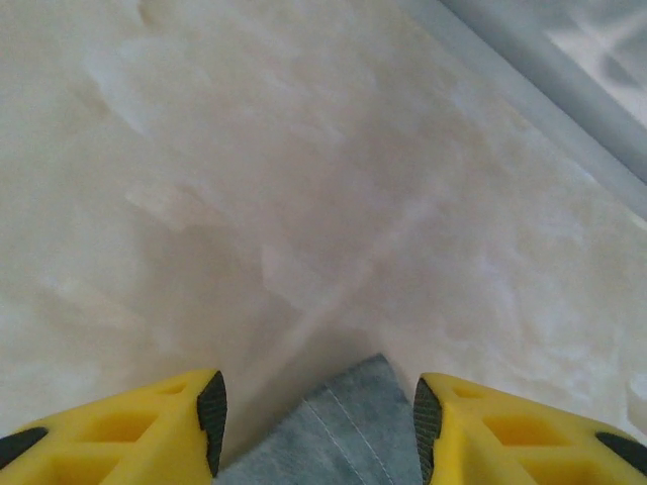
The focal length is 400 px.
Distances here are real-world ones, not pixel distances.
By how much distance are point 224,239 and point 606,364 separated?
0.129 meters

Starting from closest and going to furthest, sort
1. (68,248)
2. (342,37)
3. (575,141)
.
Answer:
(68,248), (342,37), (575,141)

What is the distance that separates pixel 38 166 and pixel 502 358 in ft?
0.438

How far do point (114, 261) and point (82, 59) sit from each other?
0.048 m

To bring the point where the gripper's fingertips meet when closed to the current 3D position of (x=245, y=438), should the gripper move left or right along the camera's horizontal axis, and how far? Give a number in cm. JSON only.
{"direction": "left", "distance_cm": 1.9}

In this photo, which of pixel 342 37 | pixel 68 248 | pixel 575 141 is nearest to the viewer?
pixel 68 248

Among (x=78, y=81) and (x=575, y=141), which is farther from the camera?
(x=575, y=141)

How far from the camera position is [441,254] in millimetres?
116

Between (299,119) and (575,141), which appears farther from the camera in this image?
(575,141)

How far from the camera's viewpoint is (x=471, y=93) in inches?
4.78

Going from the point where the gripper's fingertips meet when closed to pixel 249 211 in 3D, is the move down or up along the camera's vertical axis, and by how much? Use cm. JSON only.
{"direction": "up", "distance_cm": 4.3}

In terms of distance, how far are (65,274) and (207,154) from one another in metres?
0.043

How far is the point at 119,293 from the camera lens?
0.092m

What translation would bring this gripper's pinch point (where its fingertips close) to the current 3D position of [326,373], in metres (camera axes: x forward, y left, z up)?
(0.011, -0.002, 0.001)

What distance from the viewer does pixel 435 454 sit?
0.080m

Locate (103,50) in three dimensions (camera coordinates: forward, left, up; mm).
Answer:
(94, 51, 47)

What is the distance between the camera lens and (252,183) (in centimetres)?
10.2

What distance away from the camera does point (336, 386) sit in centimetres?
10.4

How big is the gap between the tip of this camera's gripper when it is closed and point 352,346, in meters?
0.017

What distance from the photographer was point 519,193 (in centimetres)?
12.4

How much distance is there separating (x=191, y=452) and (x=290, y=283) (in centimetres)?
4.5

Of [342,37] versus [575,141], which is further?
[575,141]

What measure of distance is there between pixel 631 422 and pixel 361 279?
0.108 m

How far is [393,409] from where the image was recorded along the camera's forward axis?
0.108 meters

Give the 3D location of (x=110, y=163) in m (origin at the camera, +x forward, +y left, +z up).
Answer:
(0.093, 0.049, 0.020)

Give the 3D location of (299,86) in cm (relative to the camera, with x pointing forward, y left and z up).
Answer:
(10.7, 0.5, 4.3)

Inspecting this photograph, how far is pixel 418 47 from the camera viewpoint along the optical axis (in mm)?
117
